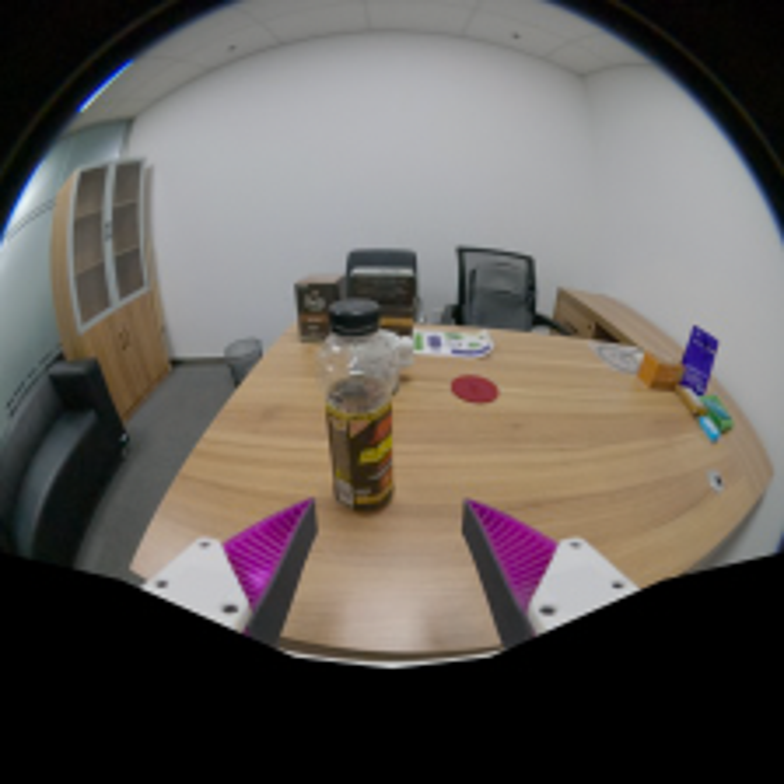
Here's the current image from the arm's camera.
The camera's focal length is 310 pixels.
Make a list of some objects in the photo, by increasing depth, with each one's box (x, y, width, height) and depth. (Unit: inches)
plastic bottle: [318, 298, 81, 213]; 9.4 in
red round coaster: [452, 374, 48, 28]; 21.7 in
brown box: [346, 266, 70, 42]; 24.3 in
brown box: [294, 273, 49, 70]; 25.2 in
orange box: [378, 308, 35, 28]; 25.9 in
wooden cabinet: [553, 290, 77, 53]; 50.9 in
black office chair: [441, 248, 129, 88]; 51.9 in
black office chair: [346, 248, 78, 74]; 59.6 in
gray trash can: [224, 340, 38, 45]; 68.1 in

